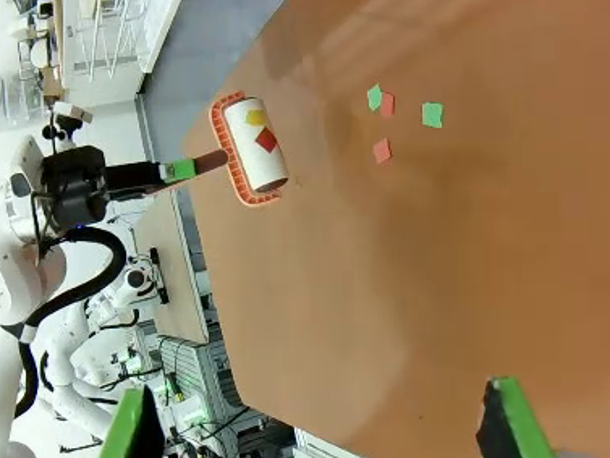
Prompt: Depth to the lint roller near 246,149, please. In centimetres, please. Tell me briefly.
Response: About 66.0 cm from the camera.

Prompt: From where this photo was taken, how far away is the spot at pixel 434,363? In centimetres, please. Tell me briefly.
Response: Roughly 55.9 cm from the viewpoint.

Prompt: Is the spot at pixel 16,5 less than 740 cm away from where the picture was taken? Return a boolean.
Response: True

